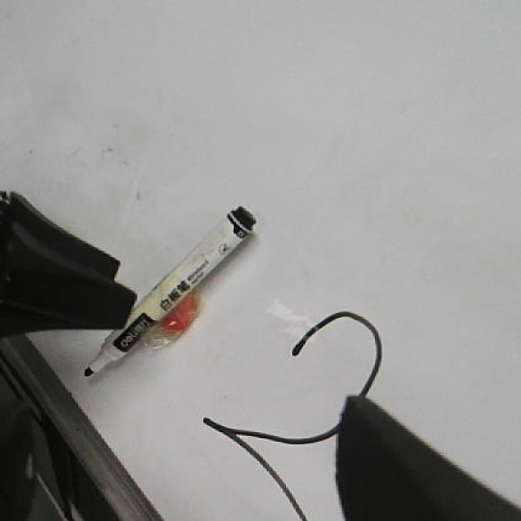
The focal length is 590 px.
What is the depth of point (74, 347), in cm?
39.7
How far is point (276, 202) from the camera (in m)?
0.326
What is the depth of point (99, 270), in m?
0.320
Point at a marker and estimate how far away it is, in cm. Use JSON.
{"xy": [220, 242], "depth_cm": 31.8}
